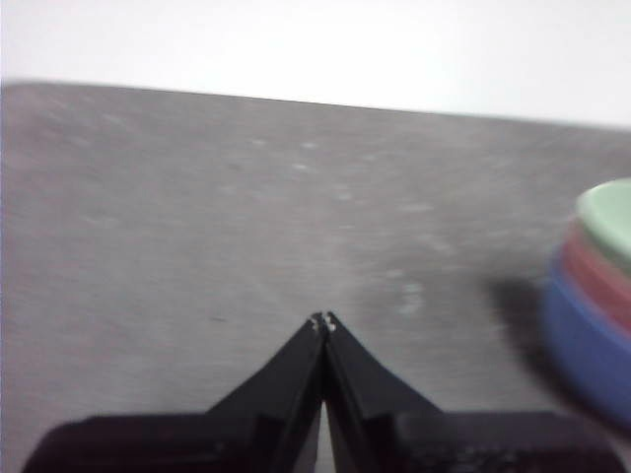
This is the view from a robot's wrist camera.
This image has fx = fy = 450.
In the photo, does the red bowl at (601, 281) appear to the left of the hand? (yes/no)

No

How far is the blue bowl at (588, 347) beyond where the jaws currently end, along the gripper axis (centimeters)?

The blue bowl at (588, 347) is 10.2 centimeters ahead.

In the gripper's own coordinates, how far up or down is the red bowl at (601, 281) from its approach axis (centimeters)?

You'd move 3.3 centimeters down.

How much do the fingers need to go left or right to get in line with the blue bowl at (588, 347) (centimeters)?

15.0 centimeters to the right, approximately.

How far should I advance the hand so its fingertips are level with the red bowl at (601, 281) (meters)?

0.098 meters.

